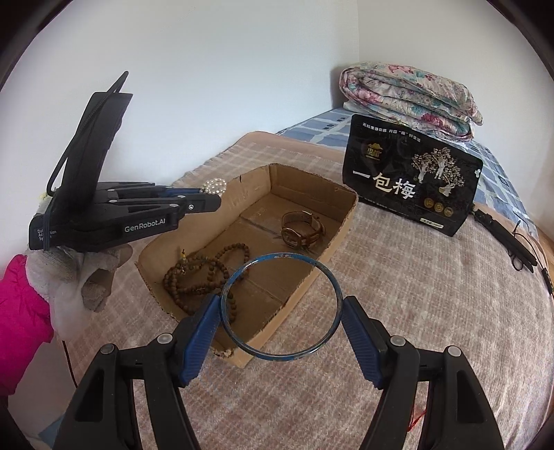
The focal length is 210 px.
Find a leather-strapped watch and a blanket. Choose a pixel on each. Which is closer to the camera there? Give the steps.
Leather-strapped watch: at (295, 238), depth ≈ 27.4 cm
Blanket: at (422, 100), depth ≈ 66.2 cm
Depths: 27.4 < 66.2
Closer: leather-strapped watch
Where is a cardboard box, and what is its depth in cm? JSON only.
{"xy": [256, 199], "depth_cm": 35.9}
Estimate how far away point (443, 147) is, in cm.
22.6
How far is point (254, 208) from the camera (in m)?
0.346
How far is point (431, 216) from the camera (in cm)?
28.8
